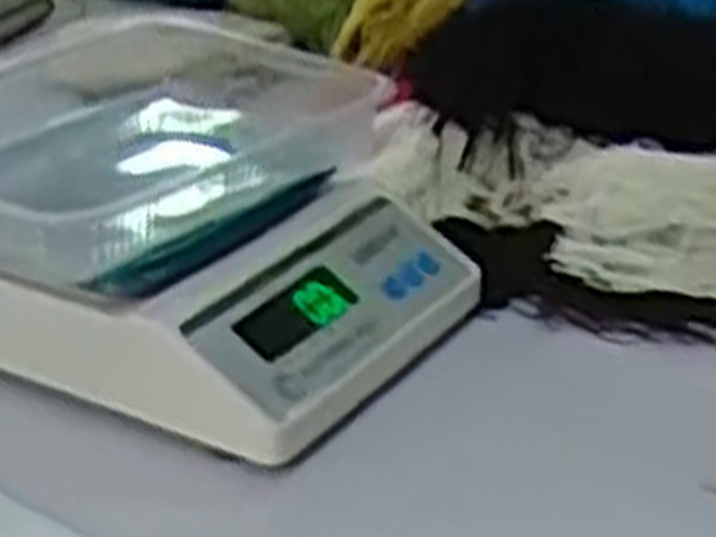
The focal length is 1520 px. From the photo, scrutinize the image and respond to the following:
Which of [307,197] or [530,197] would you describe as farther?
[530,197]

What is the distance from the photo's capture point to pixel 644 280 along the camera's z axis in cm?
80.8

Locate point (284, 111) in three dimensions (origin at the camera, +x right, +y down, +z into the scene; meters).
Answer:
(-0.041, -0.087, 0.842)

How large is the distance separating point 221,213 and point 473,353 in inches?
5.88

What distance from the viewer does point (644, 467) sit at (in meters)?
0.759

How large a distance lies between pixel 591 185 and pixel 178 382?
29.1 centimetres

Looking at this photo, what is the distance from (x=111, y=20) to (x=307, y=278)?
1.422 ft

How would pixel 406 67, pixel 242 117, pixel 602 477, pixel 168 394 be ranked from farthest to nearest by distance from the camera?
pixel 406 67 > pixel 242 117 > pixel 602 477 > pixel 168 394

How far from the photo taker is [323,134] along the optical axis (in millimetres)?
829

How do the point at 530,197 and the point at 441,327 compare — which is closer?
the point at 441,327

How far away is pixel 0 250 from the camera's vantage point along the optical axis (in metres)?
0.667

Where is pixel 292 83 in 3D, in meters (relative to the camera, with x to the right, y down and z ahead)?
(-0.036, -0.100, 0.829)

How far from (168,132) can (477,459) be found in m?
0.257

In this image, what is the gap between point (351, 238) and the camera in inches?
29.98

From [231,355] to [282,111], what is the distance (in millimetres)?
218

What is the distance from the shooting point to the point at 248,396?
0.657 m

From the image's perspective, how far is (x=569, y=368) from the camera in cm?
78.6

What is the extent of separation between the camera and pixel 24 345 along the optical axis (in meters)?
0.707

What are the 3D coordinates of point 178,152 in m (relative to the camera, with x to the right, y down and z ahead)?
(-0.100, -0.065, 0.856)

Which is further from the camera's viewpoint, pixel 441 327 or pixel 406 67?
pixel 406 67

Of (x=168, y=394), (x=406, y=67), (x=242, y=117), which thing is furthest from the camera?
(x=406, y=67)

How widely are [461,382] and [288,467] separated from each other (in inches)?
4.81

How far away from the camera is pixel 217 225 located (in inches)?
28.91
